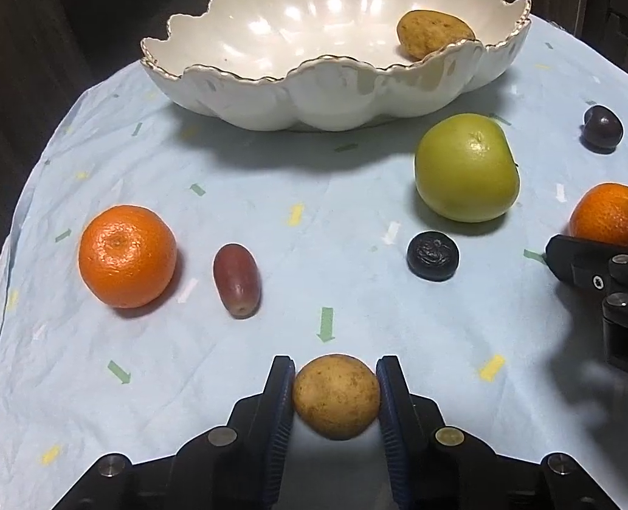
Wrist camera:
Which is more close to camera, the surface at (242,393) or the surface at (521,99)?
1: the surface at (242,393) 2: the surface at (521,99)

1

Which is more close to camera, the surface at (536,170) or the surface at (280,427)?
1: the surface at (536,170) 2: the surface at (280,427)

2

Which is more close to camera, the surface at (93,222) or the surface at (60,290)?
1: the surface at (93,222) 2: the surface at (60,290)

1

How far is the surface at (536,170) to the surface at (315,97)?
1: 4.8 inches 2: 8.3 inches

1

